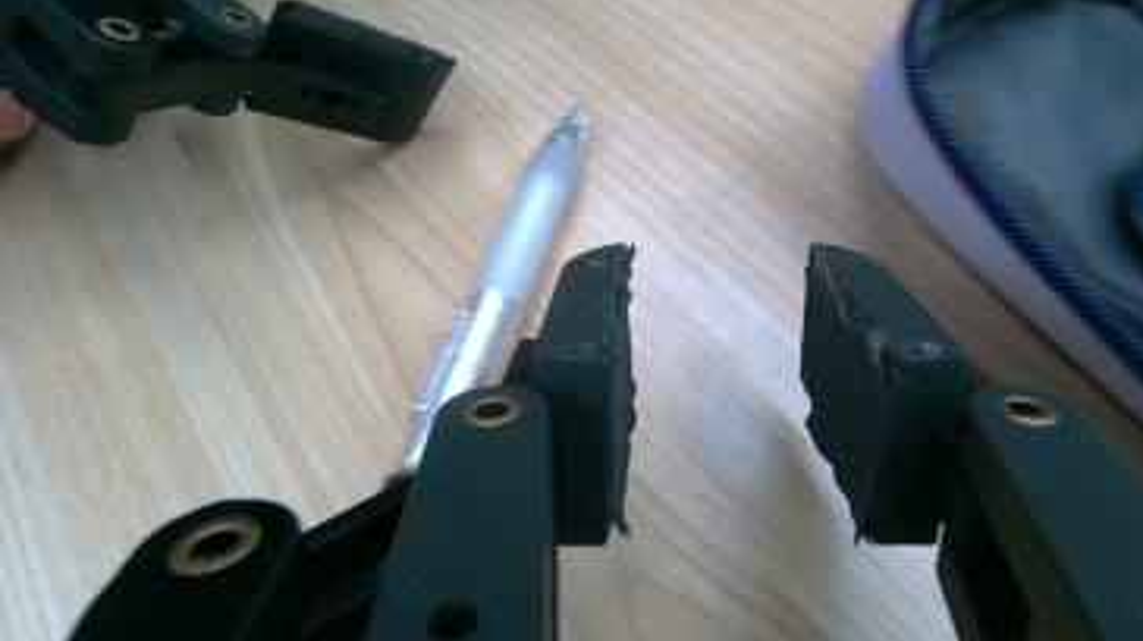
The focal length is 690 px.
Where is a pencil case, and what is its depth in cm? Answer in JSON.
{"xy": [1122, 7], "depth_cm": 16.6}
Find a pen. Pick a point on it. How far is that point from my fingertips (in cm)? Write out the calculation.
Where the fingertips would meet: pixel (718, 306), depth ≈ 11.2 cm
Pen: pixel (482, 337), depth ≈ 12.9 cm
Forward = object depth − fingertip depth = 12.9 − 11.2 = 1.7 cm
Right of the fingertips ≈ -4.3 cm
Down from the fingertips ≈ 0.7 cm
Total distance = √(forward² + right² + down²) = √(1.7² + (-4.3)² + 0.7²) = 4.7 cm
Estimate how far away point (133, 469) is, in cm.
12.9
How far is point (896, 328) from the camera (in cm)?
7.6
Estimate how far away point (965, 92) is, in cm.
14.0
